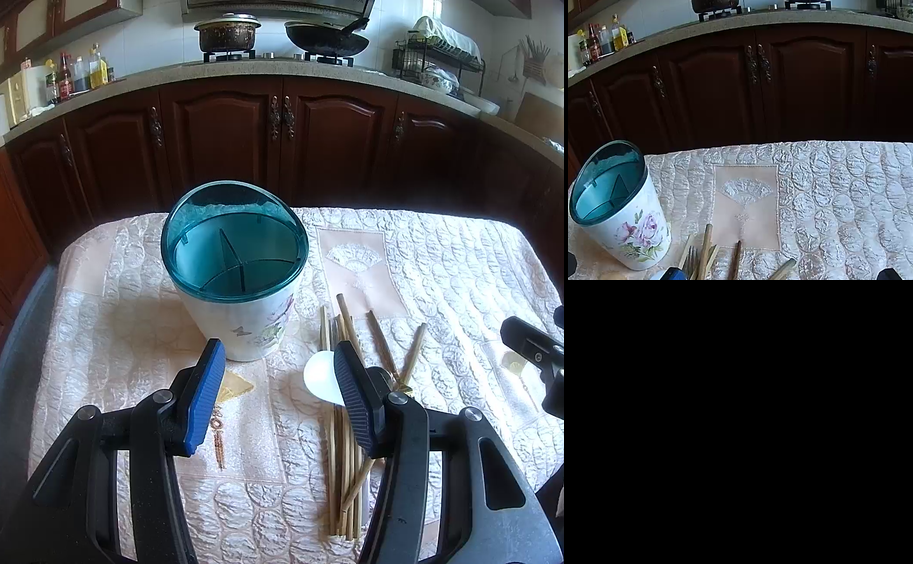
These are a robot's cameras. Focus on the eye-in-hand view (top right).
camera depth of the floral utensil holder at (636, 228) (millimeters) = 250
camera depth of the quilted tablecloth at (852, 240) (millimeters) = 258
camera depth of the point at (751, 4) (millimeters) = 1305
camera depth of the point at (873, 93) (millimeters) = 905
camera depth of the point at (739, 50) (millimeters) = 900
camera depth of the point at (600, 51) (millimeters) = 1245
